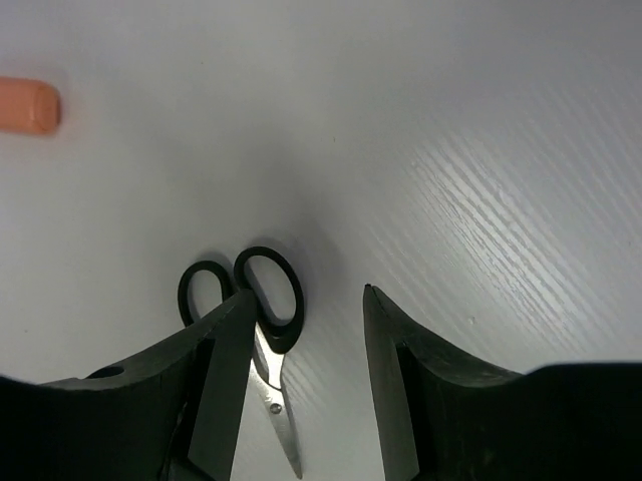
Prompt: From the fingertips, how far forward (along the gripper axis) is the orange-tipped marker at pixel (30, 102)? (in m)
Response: around 0.074 metres

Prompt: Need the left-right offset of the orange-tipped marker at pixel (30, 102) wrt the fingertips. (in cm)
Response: left 12.0 centimetres

